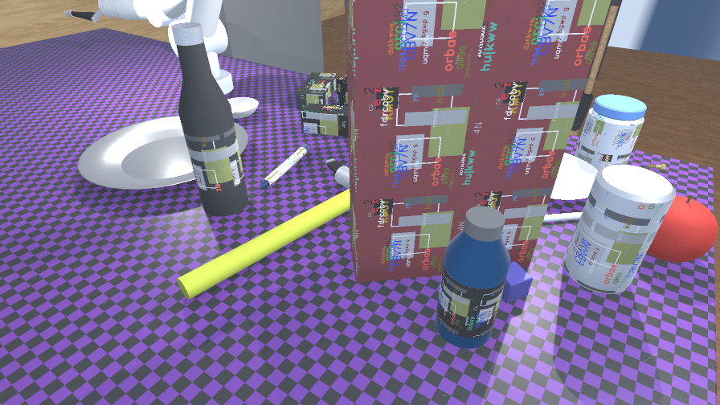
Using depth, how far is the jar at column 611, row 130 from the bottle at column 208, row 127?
~54.6 centimetres

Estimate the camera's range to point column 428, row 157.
~37.5 centimetres

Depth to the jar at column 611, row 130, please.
~60.1 centimetres

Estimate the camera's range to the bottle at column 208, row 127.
~48.3 centimetres

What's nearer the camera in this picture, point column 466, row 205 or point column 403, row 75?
point column 403, row 75

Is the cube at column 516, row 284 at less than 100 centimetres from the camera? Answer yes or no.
yes

